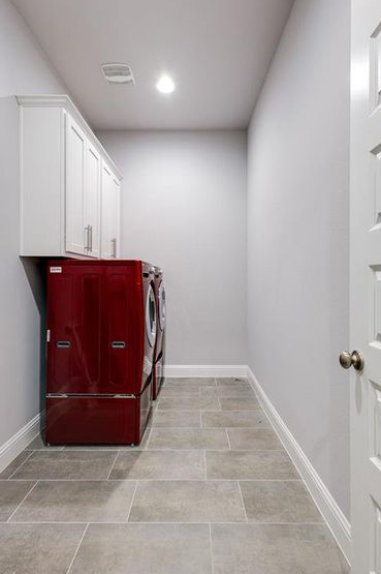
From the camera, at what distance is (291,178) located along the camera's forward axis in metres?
2.11

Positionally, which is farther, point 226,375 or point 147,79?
point 226,375

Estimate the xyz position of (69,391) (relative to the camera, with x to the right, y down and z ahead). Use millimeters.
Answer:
(-812, 700, 2290)

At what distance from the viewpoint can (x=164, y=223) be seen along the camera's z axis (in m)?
3.89

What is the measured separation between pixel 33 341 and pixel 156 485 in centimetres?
128

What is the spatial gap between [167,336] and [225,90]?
2577 mm

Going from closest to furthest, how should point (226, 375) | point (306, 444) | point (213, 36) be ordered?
point (306, 444) < point (213, 36) < point (226, 375)

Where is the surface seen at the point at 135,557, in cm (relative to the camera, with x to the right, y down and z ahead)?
(-22, 107, 137)

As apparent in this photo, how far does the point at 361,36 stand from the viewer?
97 cm

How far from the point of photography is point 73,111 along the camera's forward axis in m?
2.29

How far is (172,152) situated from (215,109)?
28.1 inches

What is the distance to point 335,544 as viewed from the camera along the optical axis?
1434 mm

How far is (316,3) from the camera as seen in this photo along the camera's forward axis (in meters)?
1.69

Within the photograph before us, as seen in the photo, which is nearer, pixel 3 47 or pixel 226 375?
pixel 3 47

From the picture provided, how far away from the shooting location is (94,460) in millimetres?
2110

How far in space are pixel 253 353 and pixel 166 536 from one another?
87.4 inches

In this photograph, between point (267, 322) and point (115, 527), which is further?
point (267, 322)

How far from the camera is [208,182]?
12.7 ft

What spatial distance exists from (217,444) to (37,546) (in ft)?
3.94

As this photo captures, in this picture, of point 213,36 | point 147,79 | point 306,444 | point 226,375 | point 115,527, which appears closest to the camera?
point 115,527

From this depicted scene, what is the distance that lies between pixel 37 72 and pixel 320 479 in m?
3.11

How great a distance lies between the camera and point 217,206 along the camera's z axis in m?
3.88

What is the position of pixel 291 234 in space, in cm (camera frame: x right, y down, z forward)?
(63, -33, 212)
